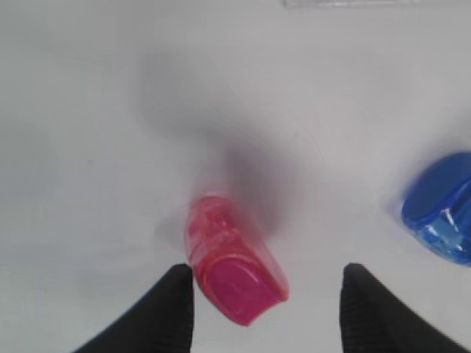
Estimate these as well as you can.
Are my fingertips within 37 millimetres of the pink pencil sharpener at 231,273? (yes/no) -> yes
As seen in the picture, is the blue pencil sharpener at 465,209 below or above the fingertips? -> above
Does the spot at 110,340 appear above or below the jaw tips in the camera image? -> below
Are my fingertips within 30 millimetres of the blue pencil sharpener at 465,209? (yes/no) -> no
